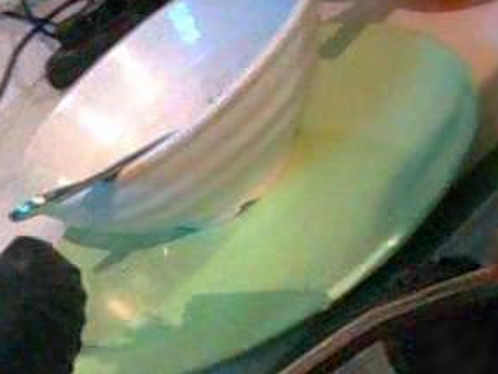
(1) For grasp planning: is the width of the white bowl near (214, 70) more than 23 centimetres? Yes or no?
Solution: No
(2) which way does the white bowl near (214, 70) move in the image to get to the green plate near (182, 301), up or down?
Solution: down
